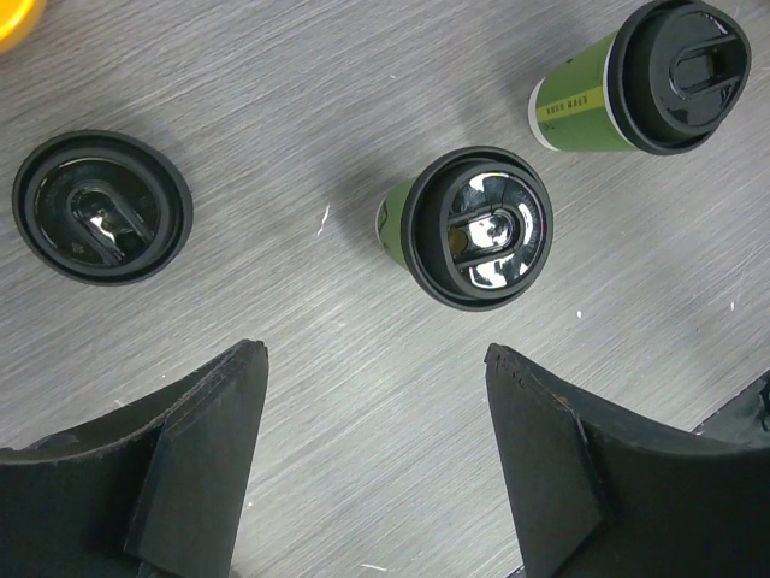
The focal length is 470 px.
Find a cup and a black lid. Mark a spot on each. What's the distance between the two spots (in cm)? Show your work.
Cup: pixel (653, 89), depth: about 25.8 cm
Black lid: pixel (102, 205), depth: about 25.9 cm
Offset in the image plane: about 31.1 cm
Depth offset = 25.9 - 25.8 = 0.1 cm
Distance = sqrt(offset in the image plane^2 + depth offset^2) = sqrt(31.1^2 + 0.1^2) = 31.1 cm
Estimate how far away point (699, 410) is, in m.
0.483
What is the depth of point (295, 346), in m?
0.348
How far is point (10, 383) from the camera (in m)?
0.297
